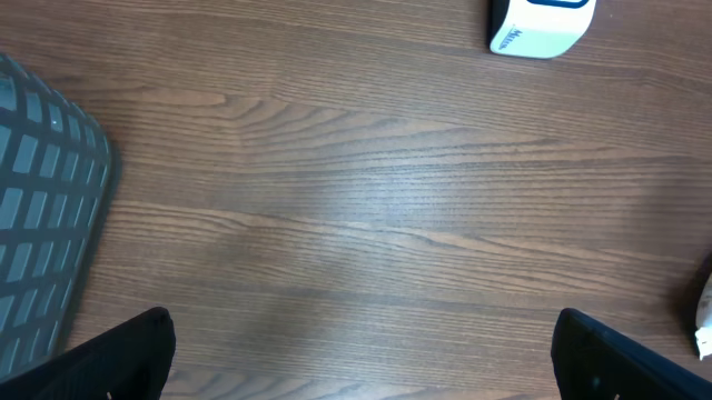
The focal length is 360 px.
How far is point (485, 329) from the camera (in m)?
0.39
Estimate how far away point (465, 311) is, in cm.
38.7
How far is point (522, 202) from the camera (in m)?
0.40
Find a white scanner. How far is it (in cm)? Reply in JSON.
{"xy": [540, 27], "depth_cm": 36.5}
